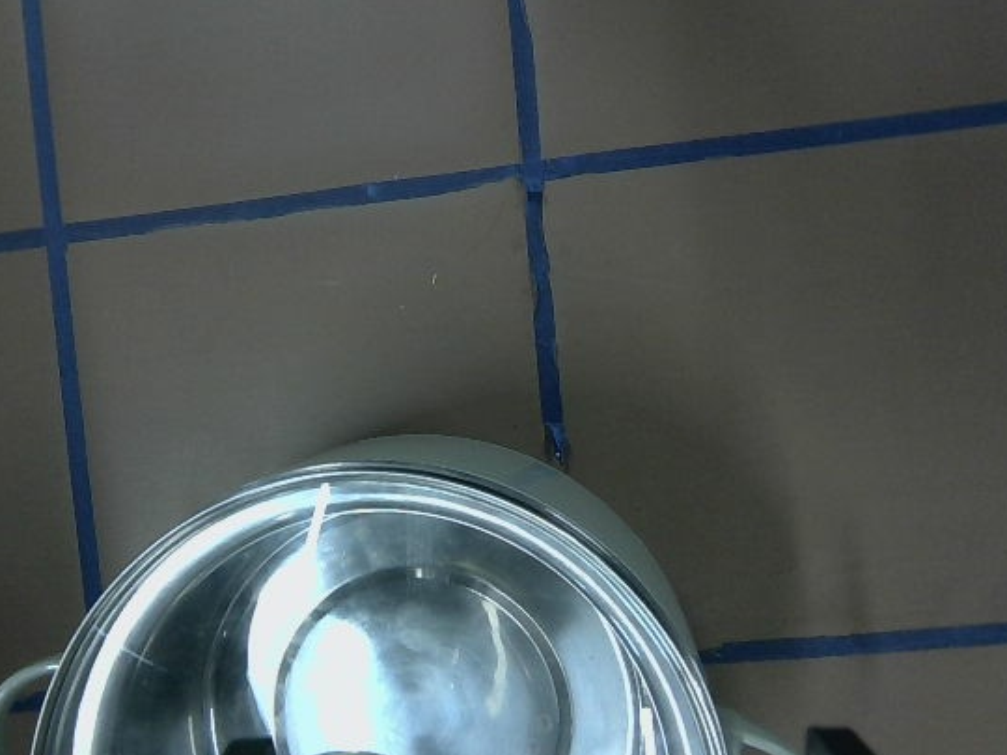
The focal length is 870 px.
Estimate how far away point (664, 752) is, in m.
0.30
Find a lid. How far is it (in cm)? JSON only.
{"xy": [388, 612], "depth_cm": 39.1}
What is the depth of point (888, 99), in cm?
39.5
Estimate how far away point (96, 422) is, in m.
0.44
